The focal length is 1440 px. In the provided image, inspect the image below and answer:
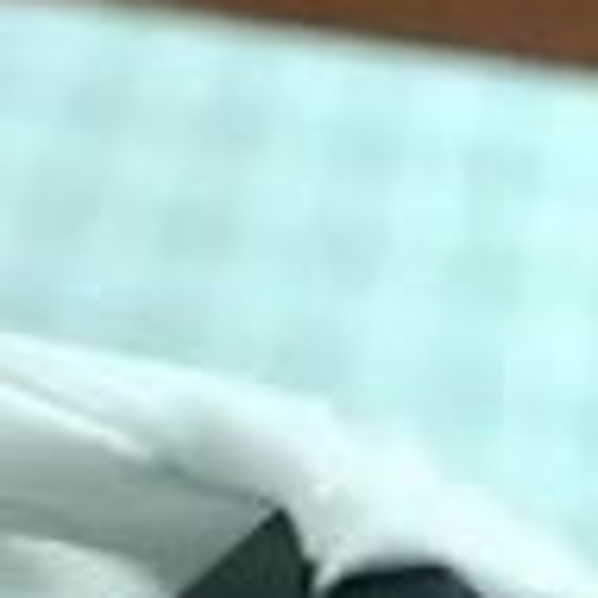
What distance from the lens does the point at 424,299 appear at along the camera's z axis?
0.761 metres

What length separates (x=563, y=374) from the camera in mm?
734

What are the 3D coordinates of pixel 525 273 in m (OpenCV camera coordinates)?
(0.121, -0.014, 0.769)

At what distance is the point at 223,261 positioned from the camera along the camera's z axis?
2.554 ft

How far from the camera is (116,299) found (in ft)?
2.512

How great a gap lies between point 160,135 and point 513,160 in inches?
7.93

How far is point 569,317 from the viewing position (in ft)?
2.473

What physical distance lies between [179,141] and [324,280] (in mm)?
127

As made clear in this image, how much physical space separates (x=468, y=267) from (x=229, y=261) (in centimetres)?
12.9

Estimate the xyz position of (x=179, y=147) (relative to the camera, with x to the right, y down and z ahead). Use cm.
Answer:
(-6.8, -8.6, 82.2)

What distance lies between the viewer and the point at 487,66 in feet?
2.782

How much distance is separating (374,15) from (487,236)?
0.586 feet

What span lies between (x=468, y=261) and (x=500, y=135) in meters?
0.089

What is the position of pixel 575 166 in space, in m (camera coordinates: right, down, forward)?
(0.155, -0.074, 0.806)

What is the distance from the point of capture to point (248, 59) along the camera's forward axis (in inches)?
33.73

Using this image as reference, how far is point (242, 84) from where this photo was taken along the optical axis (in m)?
0.846

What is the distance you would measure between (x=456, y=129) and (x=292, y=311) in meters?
0.155

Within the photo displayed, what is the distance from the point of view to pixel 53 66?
857mm
